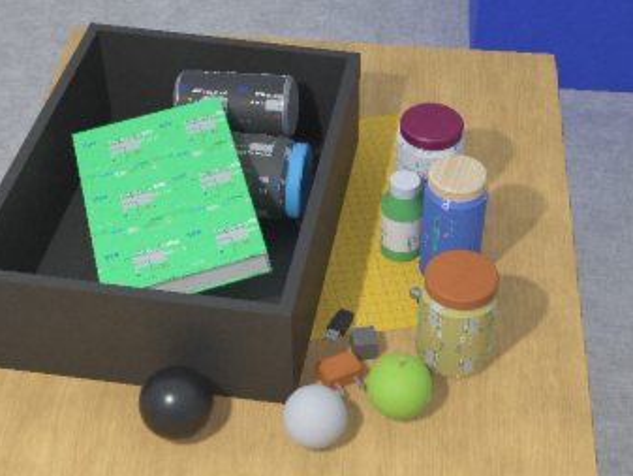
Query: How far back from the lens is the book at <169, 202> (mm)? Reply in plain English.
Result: That's 1154 millimeters.
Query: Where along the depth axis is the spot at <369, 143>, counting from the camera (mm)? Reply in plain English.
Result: I'd estimate 1384 millimeters.
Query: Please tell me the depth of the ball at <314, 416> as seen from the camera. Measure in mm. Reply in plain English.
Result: Roughly 1025 millimeters from the viewpoint.
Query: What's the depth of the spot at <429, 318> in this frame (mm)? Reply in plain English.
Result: It's 1081 millimeters away.
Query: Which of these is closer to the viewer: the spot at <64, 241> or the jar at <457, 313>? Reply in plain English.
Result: The nearer one is the jar at <457, 313>.
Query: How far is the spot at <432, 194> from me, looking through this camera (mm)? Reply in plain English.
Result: 1140 millimeters.
